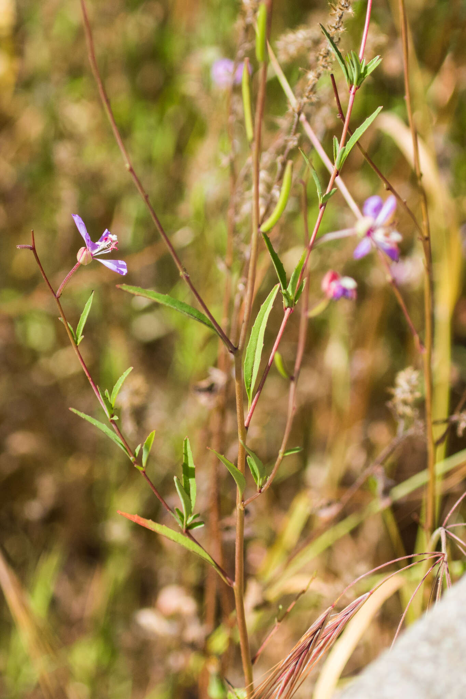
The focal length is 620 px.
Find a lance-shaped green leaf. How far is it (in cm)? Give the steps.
Location: (257, 344)
Endpoints: (250, 407), (275, 285)
Apparent span = √((275 − 250)² + (407 − 285)²) = 125 px
Real span ≈ 2.7 cm
Depth = focal length × real span / apparent span = 620 × 2.7 / 125 = 13.4 cm
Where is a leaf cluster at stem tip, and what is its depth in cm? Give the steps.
Location: (187, 491)
Endpoints: (186, 437), (187, 530)
Apparent span = √((187 − 186)² + (530 − 437)²) = 93 px
Real span ≈ 2.2 cm
Depth = focal length × real span / apparent span = 620 × 2.2 / 93 = 14.7 cm
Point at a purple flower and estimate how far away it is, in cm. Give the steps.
Location: (378, 228)
Endpoints: (378, 247), (379, 196)
Apparent span = √((379 − 378)² + (247 − 196)²) = 51 px
Real span ≈ 1.4 cm
Depth = focal length × real span / apparent span = 620 × 1.4 / 51 = 17.0 cm
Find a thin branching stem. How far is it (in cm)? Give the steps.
Location: (106, 410)
Endpoints: (22, 247), (227, 583)
Apparent span = √((227 − 22)² + (583 − 247)²) = 394 px
Real span ≈ 9.0 cm
Depth = focal length × real span / apparent span = 620 × 9.0 / 394 = 14.2 cm
